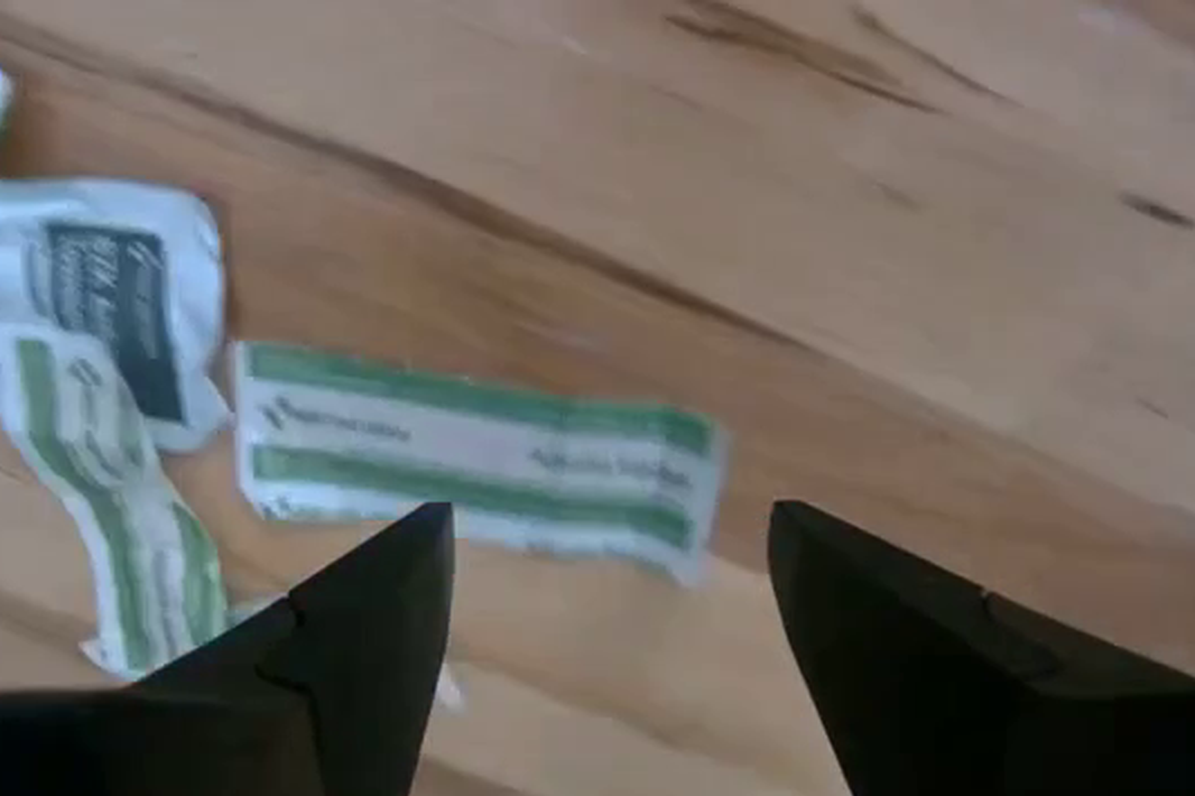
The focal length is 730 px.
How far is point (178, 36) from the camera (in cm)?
10.6
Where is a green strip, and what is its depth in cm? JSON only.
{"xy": [279, 463], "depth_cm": 13.8}
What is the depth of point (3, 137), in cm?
11.7
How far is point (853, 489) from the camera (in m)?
0.127
